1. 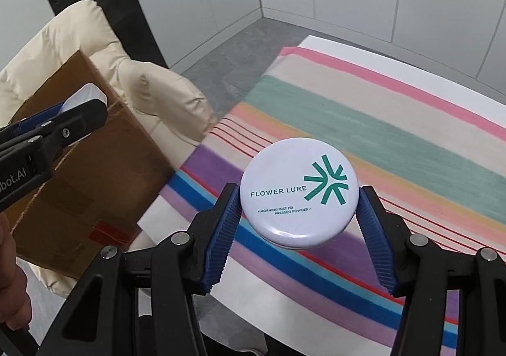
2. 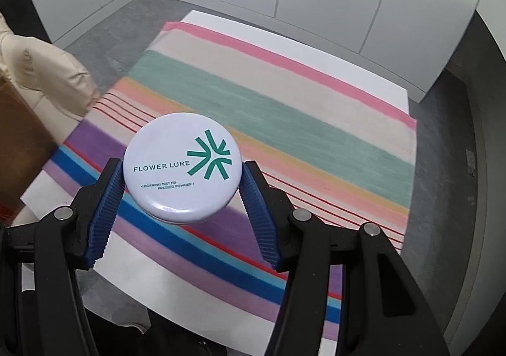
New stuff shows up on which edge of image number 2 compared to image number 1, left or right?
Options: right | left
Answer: right
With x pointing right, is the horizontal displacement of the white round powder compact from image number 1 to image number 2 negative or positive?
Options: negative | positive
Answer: negative
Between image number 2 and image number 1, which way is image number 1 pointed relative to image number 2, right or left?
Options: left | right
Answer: left
